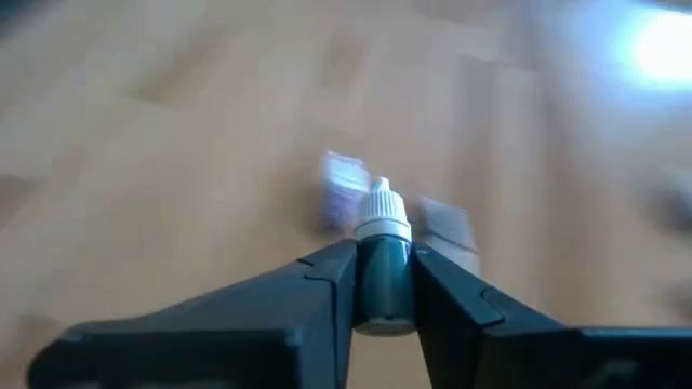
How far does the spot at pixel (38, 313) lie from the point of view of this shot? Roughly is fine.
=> around 15 cm
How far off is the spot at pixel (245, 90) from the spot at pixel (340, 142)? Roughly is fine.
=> around 7 cm
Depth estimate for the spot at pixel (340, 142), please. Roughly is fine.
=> around 21 cm
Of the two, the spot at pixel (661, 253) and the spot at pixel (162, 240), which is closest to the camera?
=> the spot at pixel (162, 240)
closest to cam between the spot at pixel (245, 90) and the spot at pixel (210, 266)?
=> the spot at pixel (210, 266)
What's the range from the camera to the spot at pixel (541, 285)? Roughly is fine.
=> around 18 cm
